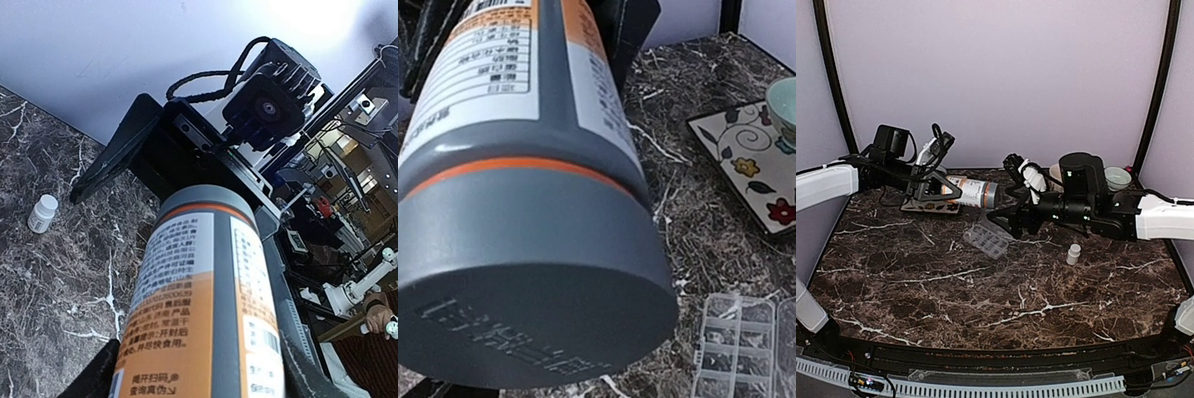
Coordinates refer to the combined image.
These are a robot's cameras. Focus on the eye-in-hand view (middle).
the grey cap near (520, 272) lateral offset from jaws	left 1.6 cm
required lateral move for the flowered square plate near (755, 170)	right
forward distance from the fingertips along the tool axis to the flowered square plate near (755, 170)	37.2 cm
